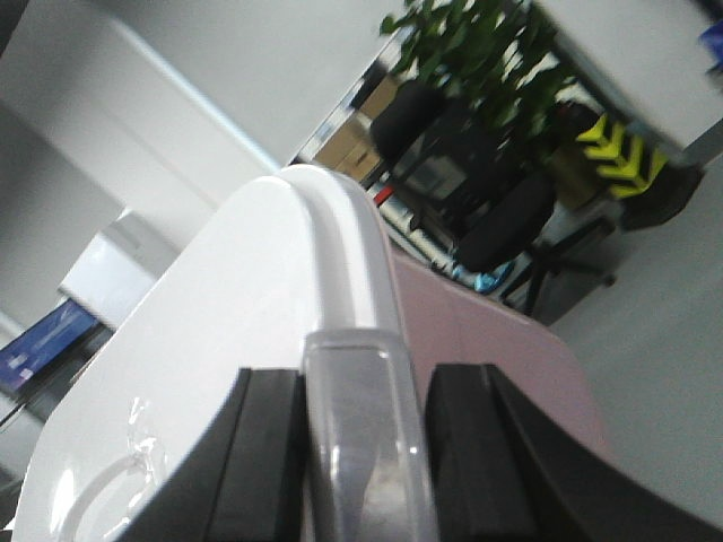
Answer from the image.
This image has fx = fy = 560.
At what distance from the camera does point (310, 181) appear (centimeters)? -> 20.6
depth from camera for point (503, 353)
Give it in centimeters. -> 26.9
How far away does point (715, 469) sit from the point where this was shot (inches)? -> 49.1
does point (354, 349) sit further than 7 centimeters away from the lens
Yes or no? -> yes
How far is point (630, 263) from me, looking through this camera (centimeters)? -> 224.9
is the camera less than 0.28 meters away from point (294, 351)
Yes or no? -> yes
